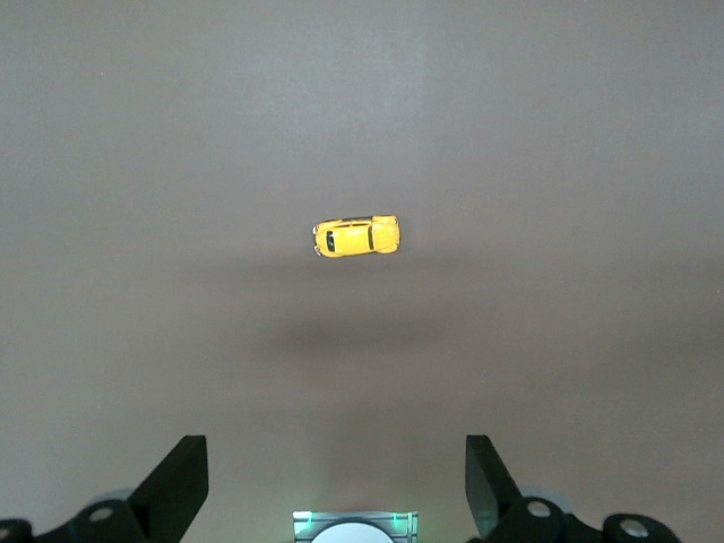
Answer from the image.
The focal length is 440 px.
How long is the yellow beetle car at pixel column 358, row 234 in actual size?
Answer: Approx. 10.7 centimeters.
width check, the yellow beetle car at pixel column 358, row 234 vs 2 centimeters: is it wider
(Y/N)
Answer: Y.
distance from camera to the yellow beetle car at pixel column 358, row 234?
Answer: Approx. 53.5 centimeters.
